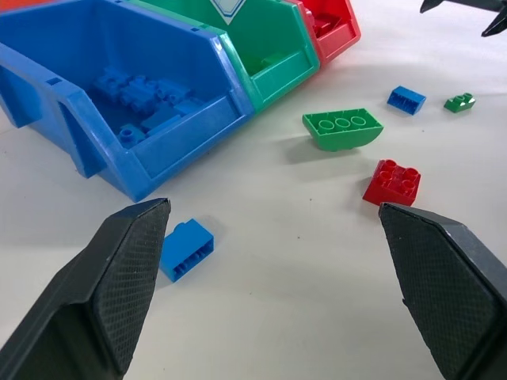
In reality, the small blue block seen at (404, 98) is 0.022 meters wide.
Taking the small blue block seen at (404, 98) and the green block seen at (352, 128) at their real sizes, the bigger is the green block.
Looking through the camera, the green block seen at (352, 128) is about 0.257 meters away.
